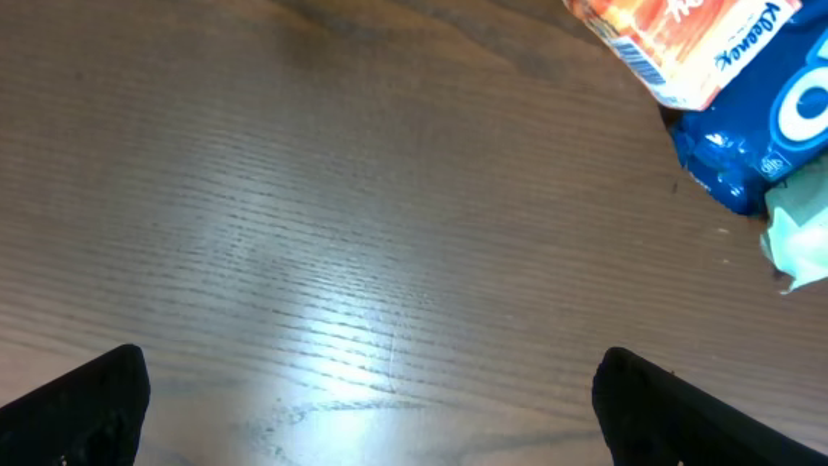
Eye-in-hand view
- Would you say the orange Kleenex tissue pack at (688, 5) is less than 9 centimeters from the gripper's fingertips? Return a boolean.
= False
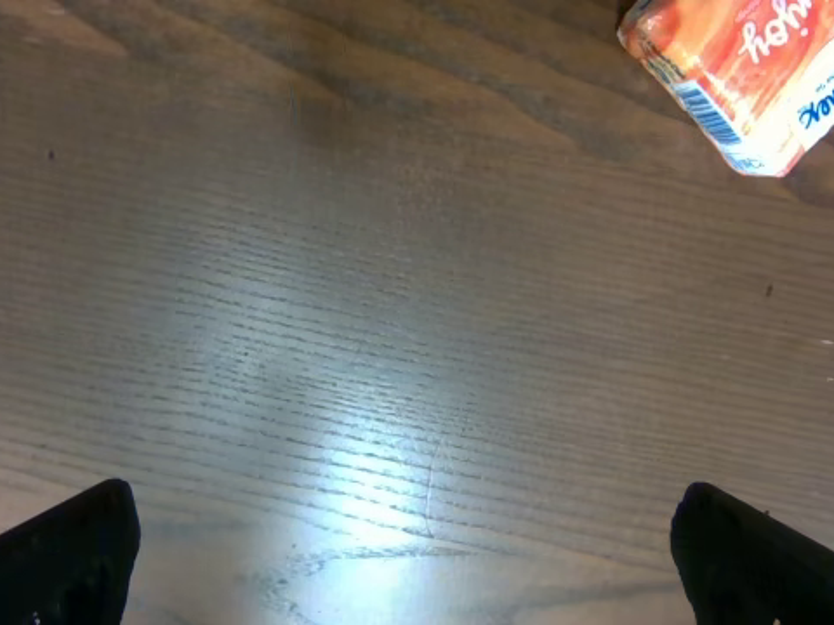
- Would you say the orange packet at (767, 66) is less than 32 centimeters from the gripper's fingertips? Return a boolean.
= True
